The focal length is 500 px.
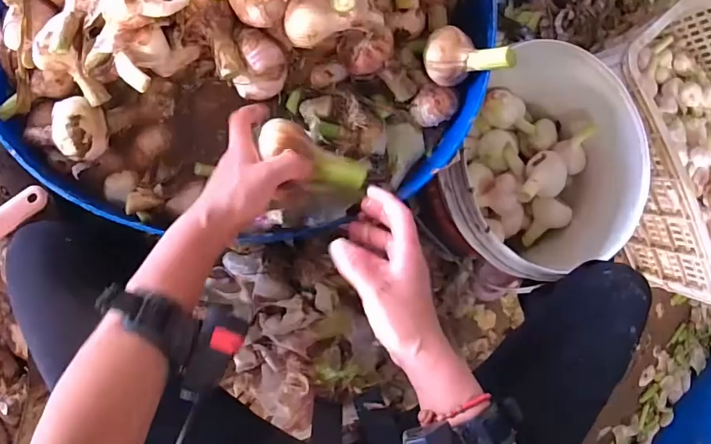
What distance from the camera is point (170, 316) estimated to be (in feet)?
1.091

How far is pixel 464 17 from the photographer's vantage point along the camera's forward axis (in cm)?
54.9

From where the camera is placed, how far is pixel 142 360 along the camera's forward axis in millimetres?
301

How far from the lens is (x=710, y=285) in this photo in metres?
0.744

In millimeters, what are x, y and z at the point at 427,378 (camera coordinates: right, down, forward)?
(55, 115, 357)

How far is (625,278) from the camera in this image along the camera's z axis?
512mm

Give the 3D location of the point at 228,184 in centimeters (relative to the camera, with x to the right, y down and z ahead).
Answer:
(-10.0, -2.9, 38.8)

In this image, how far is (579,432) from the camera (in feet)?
1.534

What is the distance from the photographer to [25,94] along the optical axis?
1.488 ft

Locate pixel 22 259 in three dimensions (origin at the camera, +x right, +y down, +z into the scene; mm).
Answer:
(-308, 40, 395)

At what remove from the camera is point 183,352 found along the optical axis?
13.43 inches

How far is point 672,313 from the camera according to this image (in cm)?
104.9
